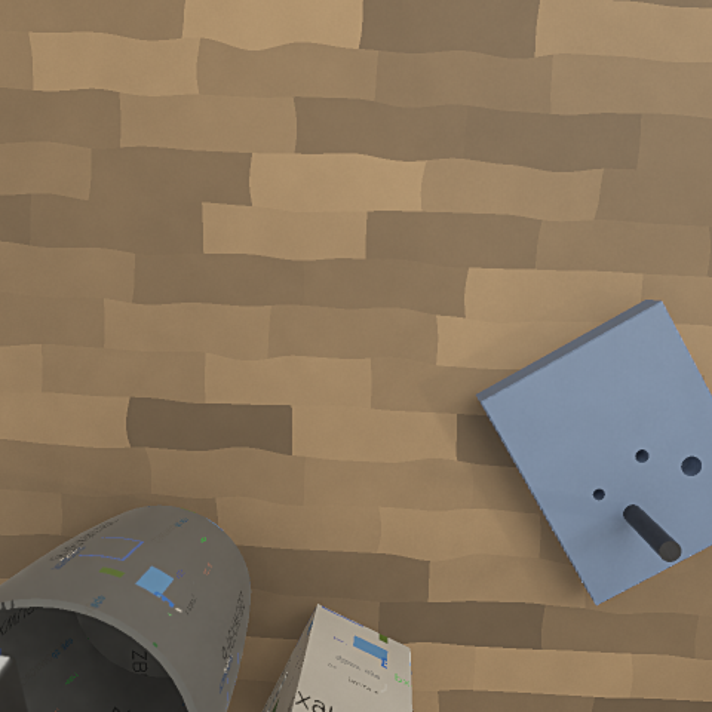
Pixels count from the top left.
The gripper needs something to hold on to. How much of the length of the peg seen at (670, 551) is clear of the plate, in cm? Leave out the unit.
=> 3.2
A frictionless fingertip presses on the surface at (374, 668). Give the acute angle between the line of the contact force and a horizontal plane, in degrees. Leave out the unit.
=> 0
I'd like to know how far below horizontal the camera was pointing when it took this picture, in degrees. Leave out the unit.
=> 82
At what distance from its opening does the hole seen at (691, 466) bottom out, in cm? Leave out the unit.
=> 0.9
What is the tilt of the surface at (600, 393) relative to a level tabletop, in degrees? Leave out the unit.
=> 0
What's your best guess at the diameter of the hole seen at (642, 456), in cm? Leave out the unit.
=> 0.5
